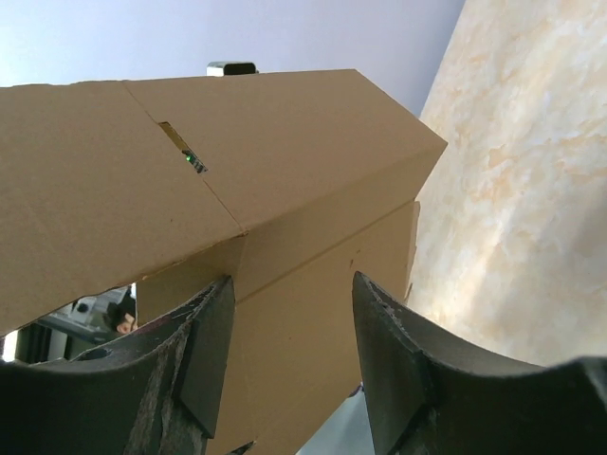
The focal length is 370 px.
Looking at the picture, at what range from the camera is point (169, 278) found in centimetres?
12.5

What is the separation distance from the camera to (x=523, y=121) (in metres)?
0.408

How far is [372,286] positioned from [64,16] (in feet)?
2.833

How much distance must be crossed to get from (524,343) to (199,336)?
0.319 meters

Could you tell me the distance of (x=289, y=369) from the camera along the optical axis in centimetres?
21.0

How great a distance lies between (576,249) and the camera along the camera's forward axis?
0.965 ft

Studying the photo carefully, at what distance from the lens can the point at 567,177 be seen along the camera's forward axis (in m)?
0.324

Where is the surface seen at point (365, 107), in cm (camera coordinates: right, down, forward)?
(3.9, -7.7, 23.2)

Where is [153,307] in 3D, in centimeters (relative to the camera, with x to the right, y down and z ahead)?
(-5.3, 2.7, 13.1)

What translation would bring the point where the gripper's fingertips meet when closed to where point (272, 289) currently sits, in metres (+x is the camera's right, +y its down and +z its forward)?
(-0.010, 0.006, 0.017)

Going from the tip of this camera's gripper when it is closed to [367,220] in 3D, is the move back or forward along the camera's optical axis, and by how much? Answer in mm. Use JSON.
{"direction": "forward", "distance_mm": 61}

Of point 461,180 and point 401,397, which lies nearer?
point 401,397

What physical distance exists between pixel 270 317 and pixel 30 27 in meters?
0.851

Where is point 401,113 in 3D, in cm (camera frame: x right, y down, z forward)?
(6.6, -7.9, 24.8)

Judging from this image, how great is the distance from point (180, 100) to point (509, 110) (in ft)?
1.361

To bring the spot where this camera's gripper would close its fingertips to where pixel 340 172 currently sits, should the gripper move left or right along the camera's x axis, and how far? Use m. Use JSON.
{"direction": "right", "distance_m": 0.021}

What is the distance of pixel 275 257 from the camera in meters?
0.154

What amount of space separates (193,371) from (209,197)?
0.210 ft

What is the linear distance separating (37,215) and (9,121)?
0.044 metres

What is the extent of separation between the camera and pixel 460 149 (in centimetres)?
53.3

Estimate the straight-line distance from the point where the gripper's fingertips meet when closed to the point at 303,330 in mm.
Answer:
64

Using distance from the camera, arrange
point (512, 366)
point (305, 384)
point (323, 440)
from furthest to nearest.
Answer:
point (323, 440)
point (305, 384)
point (512, 366)

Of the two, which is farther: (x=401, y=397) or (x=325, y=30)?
(x=325, y=30)

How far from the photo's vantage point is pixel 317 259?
18.5 cm

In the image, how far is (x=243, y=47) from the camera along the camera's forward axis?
0.736 metres

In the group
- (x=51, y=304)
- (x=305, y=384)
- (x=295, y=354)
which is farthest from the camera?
(x=305, y=384)

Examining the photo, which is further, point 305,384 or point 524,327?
point 524,327
